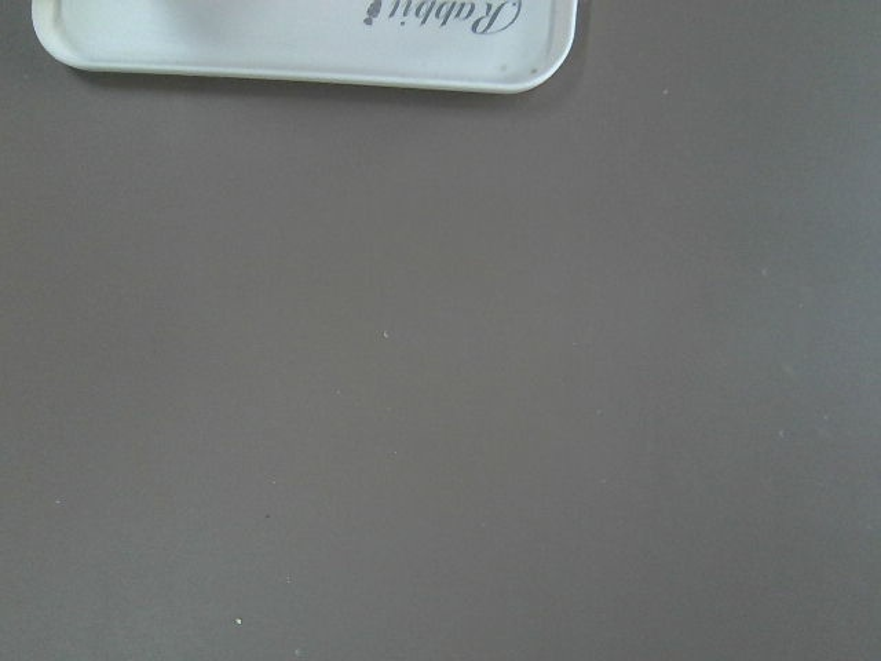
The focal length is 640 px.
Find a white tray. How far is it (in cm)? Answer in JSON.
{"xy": [303, 40], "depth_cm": 36.3}
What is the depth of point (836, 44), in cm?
35.0
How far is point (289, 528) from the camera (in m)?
0.360
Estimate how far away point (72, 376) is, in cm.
37.0
